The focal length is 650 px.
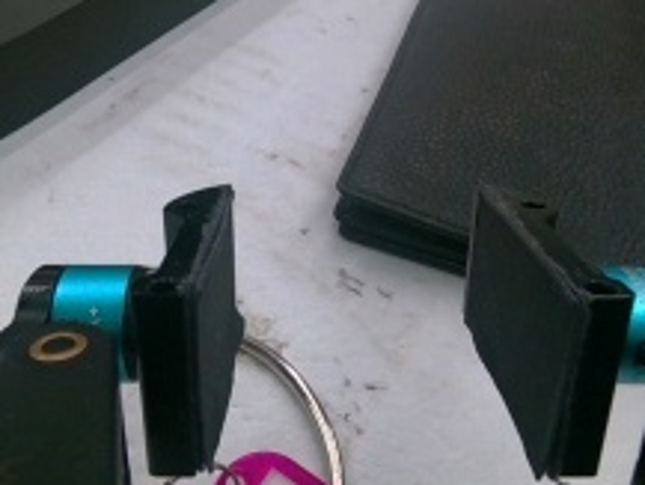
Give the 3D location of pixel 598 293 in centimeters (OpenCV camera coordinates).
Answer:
(3.2, 0.6, 7.6)

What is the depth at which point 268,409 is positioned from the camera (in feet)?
0.492

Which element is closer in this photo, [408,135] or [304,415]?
[304,415]

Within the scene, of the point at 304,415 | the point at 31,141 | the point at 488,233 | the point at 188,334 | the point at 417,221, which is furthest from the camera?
the point at 31,141

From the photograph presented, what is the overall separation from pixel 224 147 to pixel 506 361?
132 millimetres

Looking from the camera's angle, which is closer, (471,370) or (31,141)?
(471,370)

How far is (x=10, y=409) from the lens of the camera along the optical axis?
0.059m

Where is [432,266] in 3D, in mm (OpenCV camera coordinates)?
(30, 7, 181)

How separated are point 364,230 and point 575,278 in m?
0.106

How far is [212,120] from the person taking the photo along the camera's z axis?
0.211 meters

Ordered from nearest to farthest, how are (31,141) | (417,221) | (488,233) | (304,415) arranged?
(488,233)
(304,415)
(417,221)
(31,141)

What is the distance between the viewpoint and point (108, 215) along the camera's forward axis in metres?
0.181

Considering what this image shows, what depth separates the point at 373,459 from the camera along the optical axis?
0.145 metres

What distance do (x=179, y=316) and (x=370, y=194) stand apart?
105 mm

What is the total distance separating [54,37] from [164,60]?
4.3 cm

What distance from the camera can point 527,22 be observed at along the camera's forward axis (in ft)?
0.771

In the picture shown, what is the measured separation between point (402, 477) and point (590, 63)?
0.157 m

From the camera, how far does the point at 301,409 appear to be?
0.151m

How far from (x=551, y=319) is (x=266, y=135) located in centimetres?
14.3

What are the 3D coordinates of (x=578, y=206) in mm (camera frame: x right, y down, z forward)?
(71, -10, 182)

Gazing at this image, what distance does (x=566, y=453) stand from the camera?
0.079m

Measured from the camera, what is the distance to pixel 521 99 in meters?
0.206

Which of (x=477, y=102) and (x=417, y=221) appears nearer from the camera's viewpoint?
(x=417, y=221)
